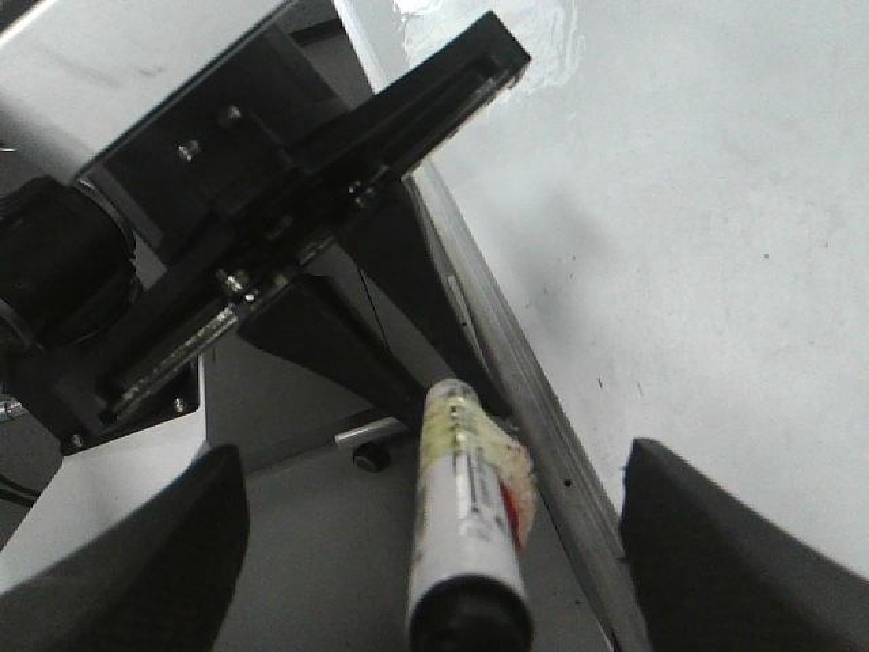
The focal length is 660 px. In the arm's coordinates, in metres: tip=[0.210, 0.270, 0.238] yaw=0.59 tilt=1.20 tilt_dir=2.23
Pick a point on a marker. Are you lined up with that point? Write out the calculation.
Marker: pixel (469, 530)
Where the gripper would land if it went straight down: (443, 492)
Offset right in the image ≈ 0.007 m
Offset up in the image ≈ -0.022 m
Image right, in the arm's axes = (cos(yaw), sin(yaw)) = (cos(0.59), sin(0.59)) = (0.831, 0.556)
Image up, in the arm's axes = (-sin(yaw), cos(yaw)) = (-0.556, 0.831)
Move = offset right × image right + offset up × image up = 0.007 × (0.831, 0.556) + (-0.022) × (-0.556, 0.831) = (0.018, -0.014) m
Goal = tip + move = (0.210, 0.270) + (0.018, -0.014) = (0.228, 0.256) m
Distance to move = √(0.018² + (-0.014)²) = 0.023 m
Lined up (within 0.02 m)? 0.023 ≥ 0.02, so no
